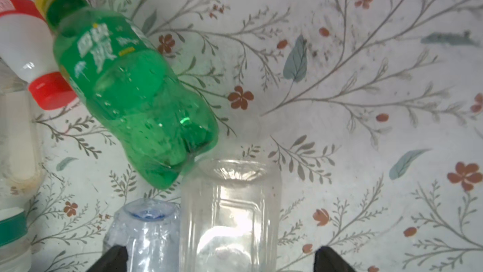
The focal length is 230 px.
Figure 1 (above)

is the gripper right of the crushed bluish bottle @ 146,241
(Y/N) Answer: Y
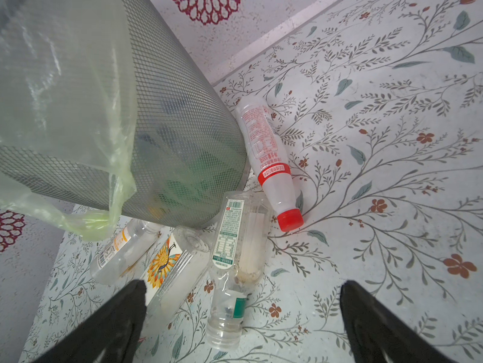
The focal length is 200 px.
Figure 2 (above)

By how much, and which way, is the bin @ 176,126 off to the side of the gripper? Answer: left 7.1 cm
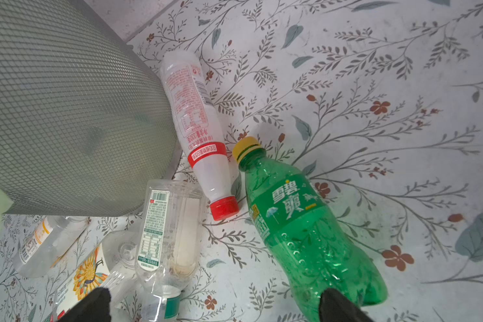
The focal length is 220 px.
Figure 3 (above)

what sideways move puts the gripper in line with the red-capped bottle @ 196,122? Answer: left 1.9 cm
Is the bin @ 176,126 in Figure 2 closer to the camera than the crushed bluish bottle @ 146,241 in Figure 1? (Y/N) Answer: N
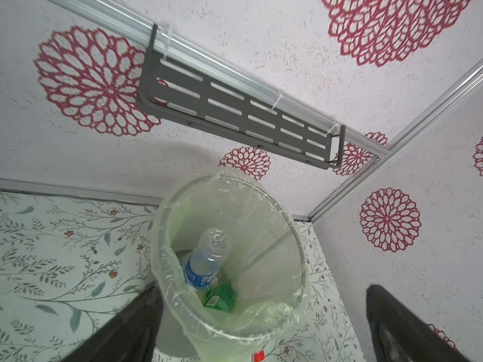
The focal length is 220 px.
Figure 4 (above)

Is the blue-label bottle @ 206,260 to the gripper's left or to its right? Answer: left
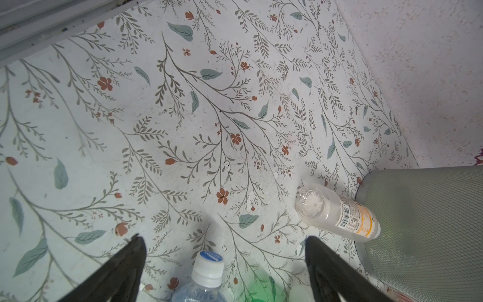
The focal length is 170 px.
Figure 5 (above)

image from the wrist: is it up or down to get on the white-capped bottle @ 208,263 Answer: down
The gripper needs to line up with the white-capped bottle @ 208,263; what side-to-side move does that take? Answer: left 1.7 cm
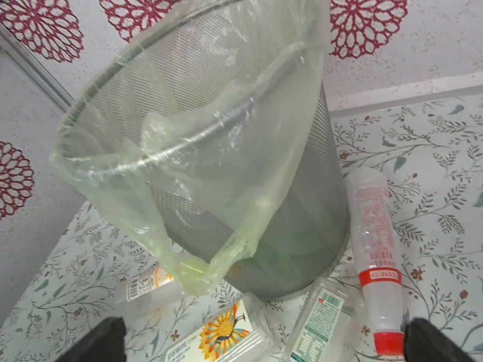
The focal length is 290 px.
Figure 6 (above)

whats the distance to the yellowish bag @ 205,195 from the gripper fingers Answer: 10.4 cm
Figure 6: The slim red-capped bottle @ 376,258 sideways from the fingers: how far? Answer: right 12.5 cm
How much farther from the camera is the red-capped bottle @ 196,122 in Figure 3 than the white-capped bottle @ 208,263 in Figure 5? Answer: 7.9 cm
